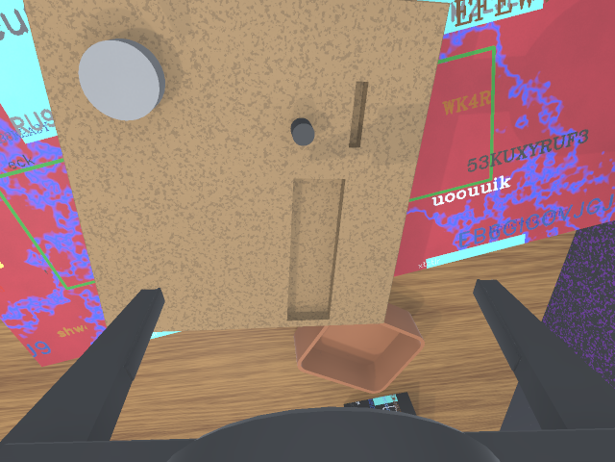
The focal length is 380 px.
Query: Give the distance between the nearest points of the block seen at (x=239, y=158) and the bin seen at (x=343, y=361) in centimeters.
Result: 0.5
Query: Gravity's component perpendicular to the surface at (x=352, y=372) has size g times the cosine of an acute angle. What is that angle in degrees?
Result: 90
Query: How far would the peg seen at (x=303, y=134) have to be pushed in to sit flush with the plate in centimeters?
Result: 1.0
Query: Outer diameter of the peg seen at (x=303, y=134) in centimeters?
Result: 0.9
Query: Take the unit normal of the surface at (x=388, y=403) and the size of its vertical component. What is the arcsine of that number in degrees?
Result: 0
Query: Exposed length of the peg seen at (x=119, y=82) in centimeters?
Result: 1.1
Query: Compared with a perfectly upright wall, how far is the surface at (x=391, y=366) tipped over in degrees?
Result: 0
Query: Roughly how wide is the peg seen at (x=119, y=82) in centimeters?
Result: 2.8
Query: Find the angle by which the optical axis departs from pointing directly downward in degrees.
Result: 30
